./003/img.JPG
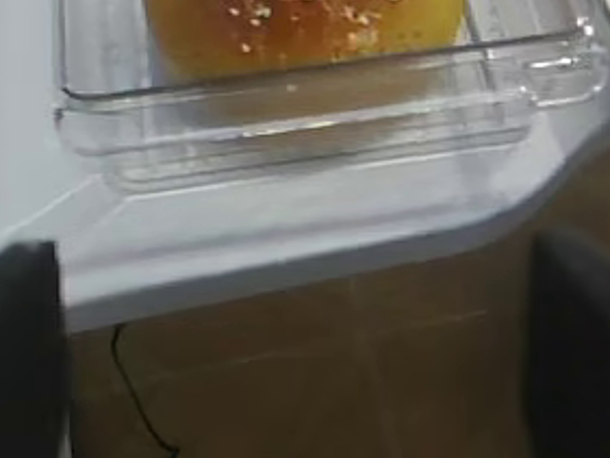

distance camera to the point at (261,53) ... 10.8 in
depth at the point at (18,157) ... 11.8 in
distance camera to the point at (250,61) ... 10.8 in
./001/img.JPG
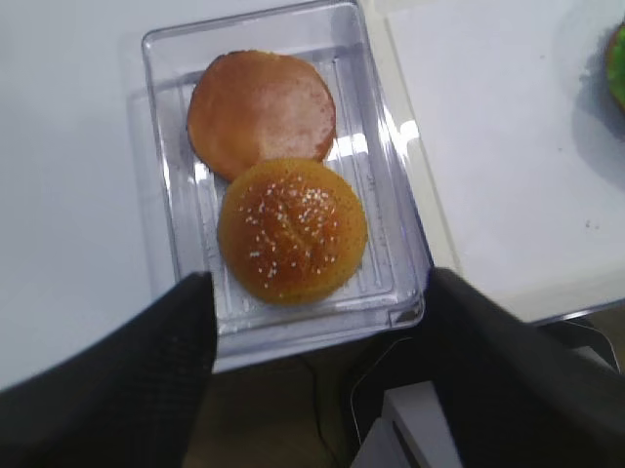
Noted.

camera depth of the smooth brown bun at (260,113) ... 12.0 in
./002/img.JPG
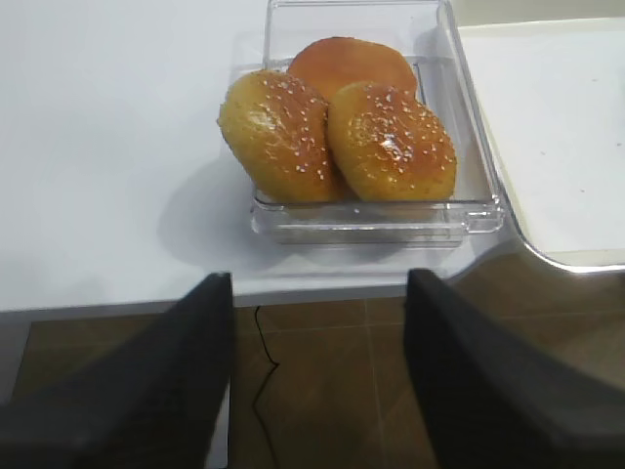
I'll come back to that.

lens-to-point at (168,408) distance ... 2.9 in
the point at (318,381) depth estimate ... 41.1 in
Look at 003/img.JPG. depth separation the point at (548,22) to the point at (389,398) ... 31.6 in
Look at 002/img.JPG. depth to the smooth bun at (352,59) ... 14.0 in
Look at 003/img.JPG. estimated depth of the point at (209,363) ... 44.5 in
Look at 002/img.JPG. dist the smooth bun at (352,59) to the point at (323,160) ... 5.0 in
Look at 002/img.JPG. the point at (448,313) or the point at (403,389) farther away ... the point at (403,389)
